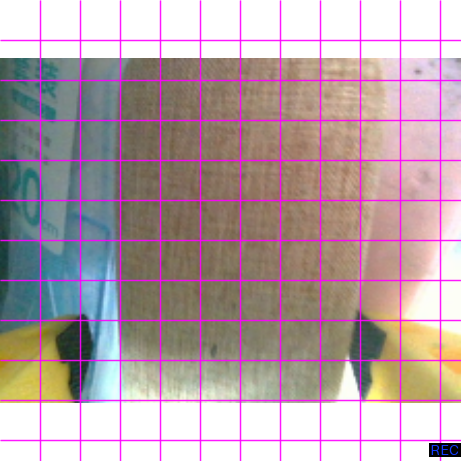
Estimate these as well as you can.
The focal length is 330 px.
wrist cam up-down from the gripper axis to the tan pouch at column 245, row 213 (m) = up 0.038
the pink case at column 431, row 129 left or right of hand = right
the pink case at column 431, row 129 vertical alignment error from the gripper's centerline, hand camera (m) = up 0.054
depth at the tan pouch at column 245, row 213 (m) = 0.075
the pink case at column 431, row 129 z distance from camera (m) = 0.079
